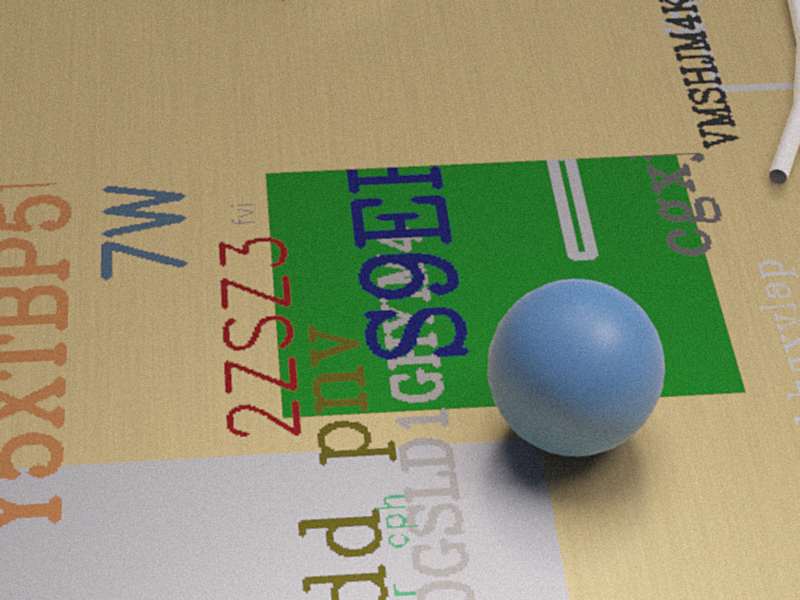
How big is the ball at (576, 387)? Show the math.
Real size ≈ 4.2 cm
Edge pixels: (576, 279), (576, 455)
Size in the image = 455 − 279 = 176 px
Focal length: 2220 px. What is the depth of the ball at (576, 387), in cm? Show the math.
Depth = focal length × real size ÷ size in the image = 2220 × 4.2 ÷ 176 = 53.0 cm
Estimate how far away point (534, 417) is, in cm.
52.5
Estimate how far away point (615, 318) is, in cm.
52.3
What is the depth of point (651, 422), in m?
0.556
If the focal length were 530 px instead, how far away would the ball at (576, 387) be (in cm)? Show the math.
Depth = focal length × real size ÷ size in the image = 530 × 4.2 ÷ 176 = 12.6 cm
